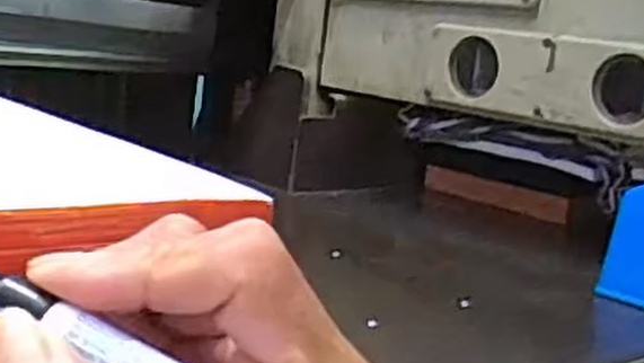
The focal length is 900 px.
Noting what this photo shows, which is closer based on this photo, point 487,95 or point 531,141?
point 487,95

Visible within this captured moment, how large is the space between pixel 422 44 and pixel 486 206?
20.4 cm

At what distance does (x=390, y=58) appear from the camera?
0.837 metres

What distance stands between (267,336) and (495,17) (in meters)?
0.597

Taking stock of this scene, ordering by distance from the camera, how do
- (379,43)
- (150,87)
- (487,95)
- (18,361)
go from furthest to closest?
(150,87), (379,43), (487,95), (18,361)

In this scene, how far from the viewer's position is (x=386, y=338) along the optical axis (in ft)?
1.733

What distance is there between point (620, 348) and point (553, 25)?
0.269 m

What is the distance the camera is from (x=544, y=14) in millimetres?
713

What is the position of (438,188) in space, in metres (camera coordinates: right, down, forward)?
(0.124, 0.007, 0.967)

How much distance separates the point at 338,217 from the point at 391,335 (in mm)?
250

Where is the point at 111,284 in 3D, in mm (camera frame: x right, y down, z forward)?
(-45, 22, 192)

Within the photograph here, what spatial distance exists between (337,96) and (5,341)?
0.723 m

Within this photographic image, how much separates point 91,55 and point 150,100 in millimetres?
198

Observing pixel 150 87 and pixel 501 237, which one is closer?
pixel 501 237

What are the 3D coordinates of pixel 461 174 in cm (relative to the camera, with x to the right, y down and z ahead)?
(14.6, -0.8, 94.7)

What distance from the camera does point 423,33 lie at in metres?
0.809

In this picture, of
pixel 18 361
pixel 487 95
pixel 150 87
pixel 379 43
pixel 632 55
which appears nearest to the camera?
pixel 18 361

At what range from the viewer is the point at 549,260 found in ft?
2.837

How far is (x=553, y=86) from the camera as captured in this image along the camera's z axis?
27.80 inches

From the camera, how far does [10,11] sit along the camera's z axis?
0.799 meters

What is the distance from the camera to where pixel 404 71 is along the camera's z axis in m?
0.826

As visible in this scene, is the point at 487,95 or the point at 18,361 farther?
the point at 487,95

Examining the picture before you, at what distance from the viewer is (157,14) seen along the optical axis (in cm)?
88.3
